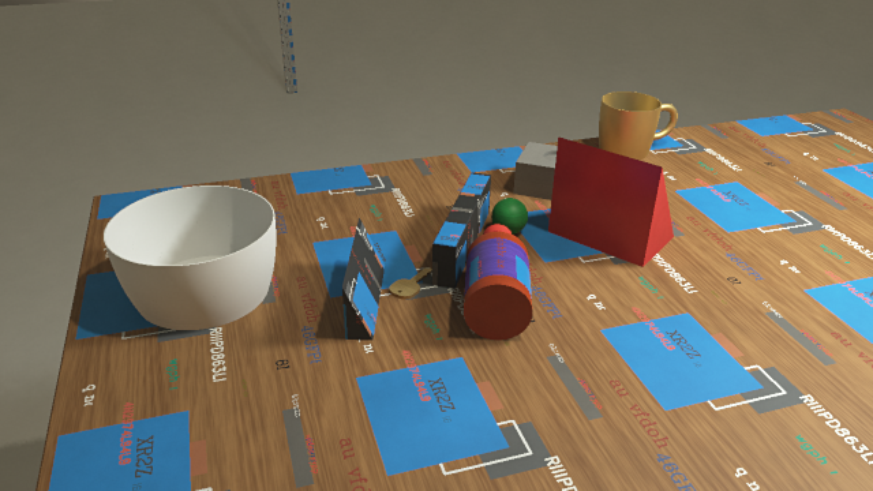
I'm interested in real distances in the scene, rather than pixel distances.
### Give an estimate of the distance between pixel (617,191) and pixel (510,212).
Around 11.3 cm.

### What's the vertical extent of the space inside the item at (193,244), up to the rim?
Around 7.4 cm.

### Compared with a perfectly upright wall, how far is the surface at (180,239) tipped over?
Around 14 deg.

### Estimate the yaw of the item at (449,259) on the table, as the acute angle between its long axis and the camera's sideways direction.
Around 75 deg.

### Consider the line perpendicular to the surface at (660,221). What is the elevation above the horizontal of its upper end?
Around 0 deg.

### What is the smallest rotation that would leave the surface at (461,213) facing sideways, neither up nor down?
Around 89 deg.

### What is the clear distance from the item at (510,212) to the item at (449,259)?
Around 1.0 cm.

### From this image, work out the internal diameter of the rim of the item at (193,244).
Around 14.5 cm.

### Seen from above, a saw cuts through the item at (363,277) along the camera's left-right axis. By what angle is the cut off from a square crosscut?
Around 1 deg.

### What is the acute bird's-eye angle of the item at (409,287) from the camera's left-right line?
Around 55 deg.

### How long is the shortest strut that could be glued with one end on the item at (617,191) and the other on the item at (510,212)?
Around 2.4 cm.

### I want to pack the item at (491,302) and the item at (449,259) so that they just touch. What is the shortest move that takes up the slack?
Around 0.7 cm.

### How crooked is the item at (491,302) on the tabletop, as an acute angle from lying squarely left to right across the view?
Around 86 deg.

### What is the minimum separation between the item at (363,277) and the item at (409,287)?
Around 0.8 cm.

